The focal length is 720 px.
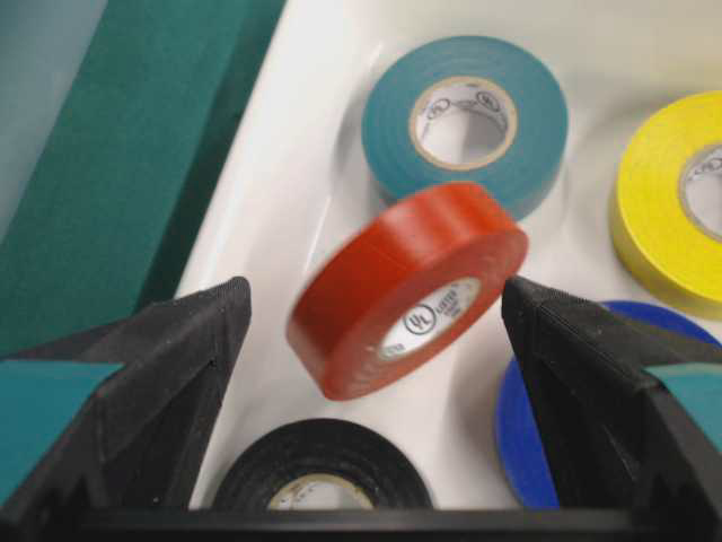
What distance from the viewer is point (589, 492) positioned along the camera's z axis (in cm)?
12.0

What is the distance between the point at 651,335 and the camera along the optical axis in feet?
0.368

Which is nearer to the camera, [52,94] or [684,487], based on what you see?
[684,487]

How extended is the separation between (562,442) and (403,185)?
5.09 inches

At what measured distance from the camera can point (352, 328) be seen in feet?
0.530

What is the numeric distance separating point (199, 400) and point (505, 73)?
0.164 meters

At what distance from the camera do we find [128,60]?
301 mm

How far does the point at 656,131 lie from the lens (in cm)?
23.2

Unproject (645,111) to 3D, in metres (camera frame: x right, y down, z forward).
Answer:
(0.105, -0.055, 0.254)

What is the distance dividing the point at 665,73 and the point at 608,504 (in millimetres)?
183

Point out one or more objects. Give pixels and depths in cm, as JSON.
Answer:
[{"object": "yellow roll", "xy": [677, 215], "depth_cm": 22.2}, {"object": "teal roll", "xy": [463, 119], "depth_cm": 26.0}, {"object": "red roll", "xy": [405, 287], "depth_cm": 16.1}, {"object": "blue roll", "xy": [526, 435], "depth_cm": 20.9}, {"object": "black roll", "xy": [320, 480], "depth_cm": 21.4}]

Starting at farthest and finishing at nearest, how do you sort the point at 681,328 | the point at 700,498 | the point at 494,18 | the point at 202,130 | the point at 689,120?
the point at 202,130
the point at 494,18
the point at 689,120
the point at 681,328
the point at 700,498

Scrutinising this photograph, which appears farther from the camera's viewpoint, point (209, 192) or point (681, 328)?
point (209, 192)

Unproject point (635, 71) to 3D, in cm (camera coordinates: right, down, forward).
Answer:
(10.2, -6.9, 25.5)

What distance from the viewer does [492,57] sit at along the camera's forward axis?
0.819 ft

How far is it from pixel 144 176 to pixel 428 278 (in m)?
0.158

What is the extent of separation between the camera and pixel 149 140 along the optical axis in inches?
11.29

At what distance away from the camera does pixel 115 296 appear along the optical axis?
0.267m
